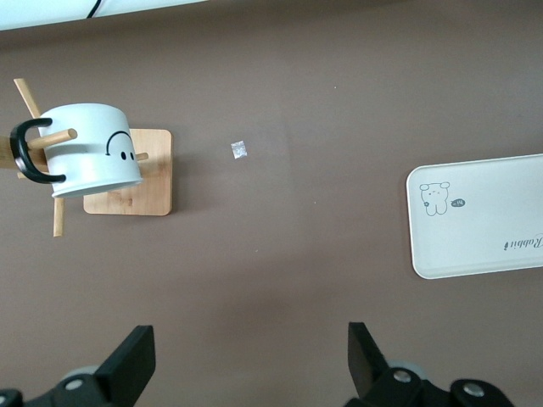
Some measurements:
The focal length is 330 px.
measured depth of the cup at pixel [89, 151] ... 33.4 cm
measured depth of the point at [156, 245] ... 62.6 cm
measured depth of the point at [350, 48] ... 61.9 cm
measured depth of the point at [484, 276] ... 64.4 cm
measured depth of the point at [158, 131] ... 60.8 cm
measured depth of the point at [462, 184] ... 63.2 cm
